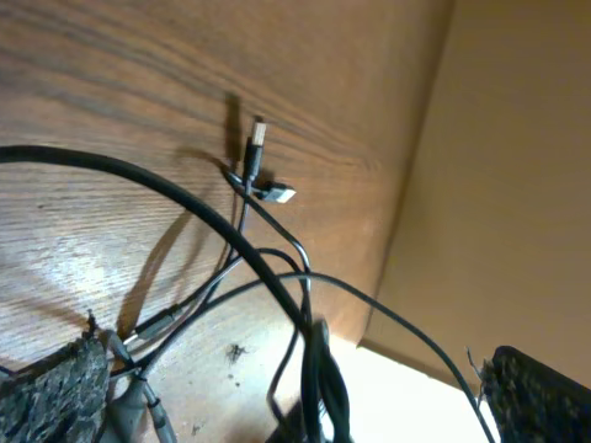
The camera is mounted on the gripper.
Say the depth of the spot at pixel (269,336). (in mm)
344mm
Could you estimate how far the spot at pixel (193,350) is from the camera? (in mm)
237mm
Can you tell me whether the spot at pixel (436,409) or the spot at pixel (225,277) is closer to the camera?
the spot at pixel (225,277)
